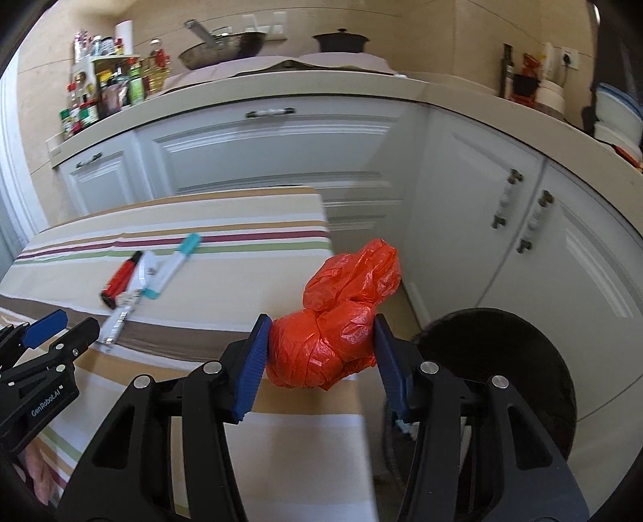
which is deeper the spot at (114, 276) or the spot at (324, 166) spot at (324, 166)
which is deeper the spot at (344, 216) or the spot at (255, 434) spot at (344, 216)
which is deeper the spot at (297, 67) or the spot at (277, 431) spot at (297, 67)
